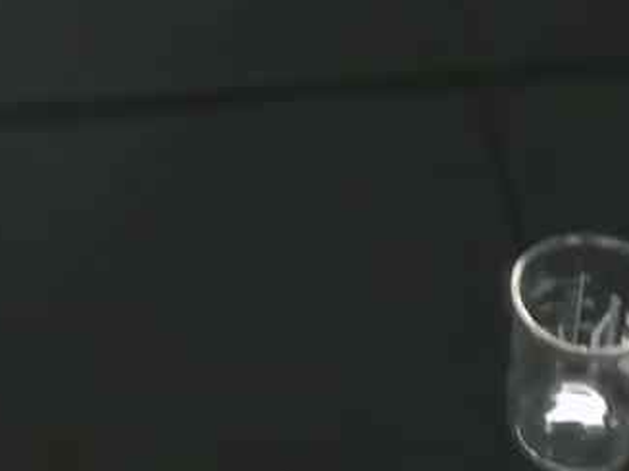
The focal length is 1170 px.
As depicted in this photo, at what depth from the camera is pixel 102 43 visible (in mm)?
805

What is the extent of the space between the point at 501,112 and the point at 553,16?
0.373 feet

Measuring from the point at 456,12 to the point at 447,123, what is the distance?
122 millimetres

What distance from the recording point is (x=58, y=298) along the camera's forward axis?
25.25 inches

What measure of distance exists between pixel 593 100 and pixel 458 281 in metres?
0.180

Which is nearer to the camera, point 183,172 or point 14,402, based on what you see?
point 14,402

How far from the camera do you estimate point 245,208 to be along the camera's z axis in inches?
26.94

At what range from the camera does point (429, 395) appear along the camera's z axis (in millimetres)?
584

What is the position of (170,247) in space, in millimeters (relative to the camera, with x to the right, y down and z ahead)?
(-81, 6, 665)

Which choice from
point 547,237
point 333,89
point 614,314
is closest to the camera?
point 614,314

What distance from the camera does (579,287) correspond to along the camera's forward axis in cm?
53.2

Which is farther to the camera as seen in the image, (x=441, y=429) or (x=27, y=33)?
(x=27, y=33)

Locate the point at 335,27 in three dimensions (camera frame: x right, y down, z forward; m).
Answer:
(0.015, -0.144, 0.805)

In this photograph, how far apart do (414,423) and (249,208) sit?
17.6cm

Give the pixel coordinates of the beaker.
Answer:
(583,360)

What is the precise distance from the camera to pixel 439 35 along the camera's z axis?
0.794m

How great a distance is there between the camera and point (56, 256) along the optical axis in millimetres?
665

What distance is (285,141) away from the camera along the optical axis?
2.373 feet
